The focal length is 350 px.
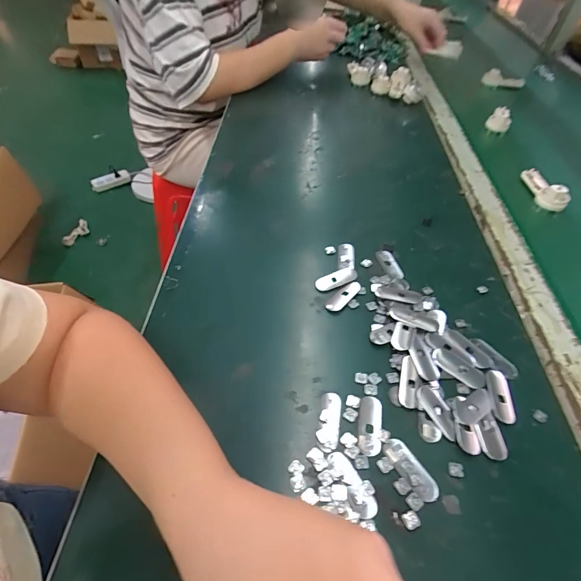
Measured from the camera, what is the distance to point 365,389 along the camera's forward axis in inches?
12.85

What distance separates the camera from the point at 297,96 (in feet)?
2.356

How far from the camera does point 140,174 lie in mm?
1527

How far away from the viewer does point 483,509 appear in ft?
0.882

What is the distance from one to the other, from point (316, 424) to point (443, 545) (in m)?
0.120

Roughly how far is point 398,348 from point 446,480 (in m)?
0.116

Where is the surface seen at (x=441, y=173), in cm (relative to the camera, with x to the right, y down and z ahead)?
(24.1, -18.6, 56.7)

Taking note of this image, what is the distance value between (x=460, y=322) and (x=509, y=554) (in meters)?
0.201

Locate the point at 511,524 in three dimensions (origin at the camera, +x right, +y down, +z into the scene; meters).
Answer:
(0.164, 0.174, 0.263)

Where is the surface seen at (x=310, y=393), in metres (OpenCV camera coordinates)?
(0.018, 0.094, 0.323)

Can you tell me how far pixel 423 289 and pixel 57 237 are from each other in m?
1.525

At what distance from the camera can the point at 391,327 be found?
36.4 centimetres

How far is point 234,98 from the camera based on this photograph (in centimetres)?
69.3

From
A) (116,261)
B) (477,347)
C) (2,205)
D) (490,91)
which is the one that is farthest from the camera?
(116,261)

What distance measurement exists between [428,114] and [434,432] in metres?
0.624

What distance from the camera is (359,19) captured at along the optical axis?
2.911 ft

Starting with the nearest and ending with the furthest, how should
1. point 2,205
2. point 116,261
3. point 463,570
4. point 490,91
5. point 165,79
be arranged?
1. point 463,570
2. point 165,79
3. point 490,91
4. point 2,205
5. point 116,261

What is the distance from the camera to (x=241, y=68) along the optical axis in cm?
77.2

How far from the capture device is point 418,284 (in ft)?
1.351

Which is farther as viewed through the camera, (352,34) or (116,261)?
(116,261)

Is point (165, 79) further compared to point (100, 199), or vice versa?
point (100, 199)

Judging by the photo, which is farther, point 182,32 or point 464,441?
point 182,32

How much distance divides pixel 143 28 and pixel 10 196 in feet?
2.342
